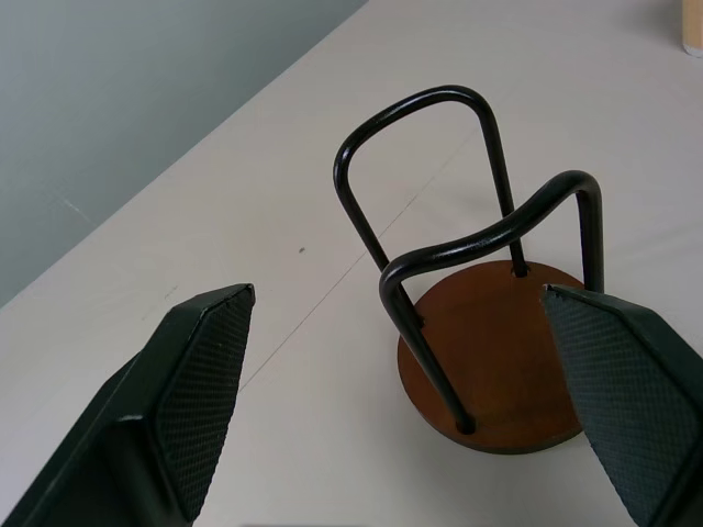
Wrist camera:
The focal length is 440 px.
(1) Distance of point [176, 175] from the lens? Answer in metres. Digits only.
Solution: 0.584
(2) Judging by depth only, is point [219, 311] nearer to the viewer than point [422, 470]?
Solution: yes
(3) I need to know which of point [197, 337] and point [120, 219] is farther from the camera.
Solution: point [120, 219]
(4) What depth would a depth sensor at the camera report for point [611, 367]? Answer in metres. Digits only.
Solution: 0.077
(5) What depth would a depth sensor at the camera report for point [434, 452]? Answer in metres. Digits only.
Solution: 0.209
